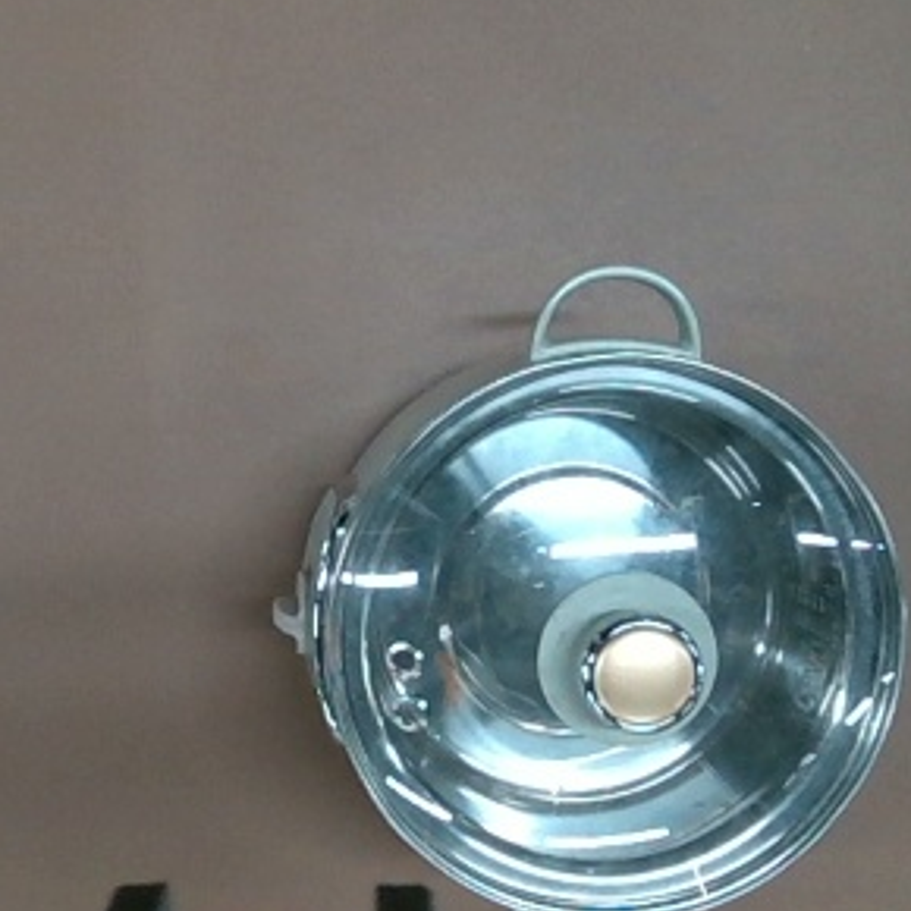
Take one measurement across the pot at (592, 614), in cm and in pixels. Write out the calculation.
True size ≈ 23.6 cm
Edge pixels: (398, 832), (813, 425)
Apparent size = sqrt((813 - 398)^2 + (832 - 425)^2) = 581 px
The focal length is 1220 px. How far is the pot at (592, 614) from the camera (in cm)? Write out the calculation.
Distance = focal length * true size / apparent size = 1220 * 23.6 / 581 = 49.6 cm
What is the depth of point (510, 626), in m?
0.578
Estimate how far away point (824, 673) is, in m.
0.524
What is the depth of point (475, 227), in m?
0.614
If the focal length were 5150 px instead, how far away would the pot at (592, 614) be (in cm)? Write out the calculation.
Distance = focal length * true size / apparent size = 5150 * 23.6 / 581 = 209.2 cm
